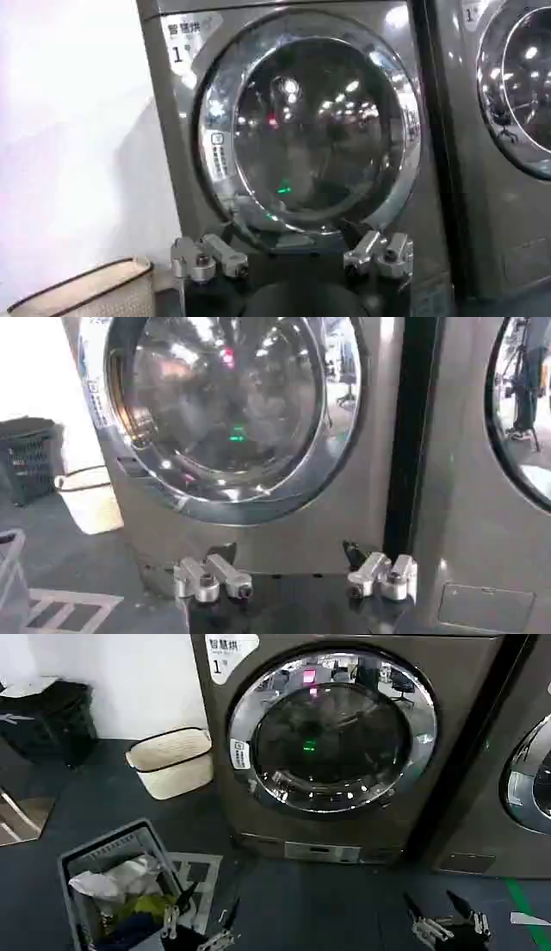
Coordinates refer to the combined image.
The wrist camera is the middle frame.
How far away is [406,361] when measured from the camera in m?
0.543

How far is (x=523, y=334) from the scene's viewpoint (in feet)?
1.608

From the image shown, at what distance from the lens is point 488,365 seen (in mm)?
514

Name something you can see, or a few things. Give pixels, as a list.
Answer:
- door (228, 404)

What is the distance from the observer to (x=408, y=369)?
0.547 meters

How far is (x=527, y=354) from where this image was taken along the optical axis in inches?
19.69

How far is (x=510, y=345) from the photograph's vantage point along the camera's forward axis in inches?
19.61
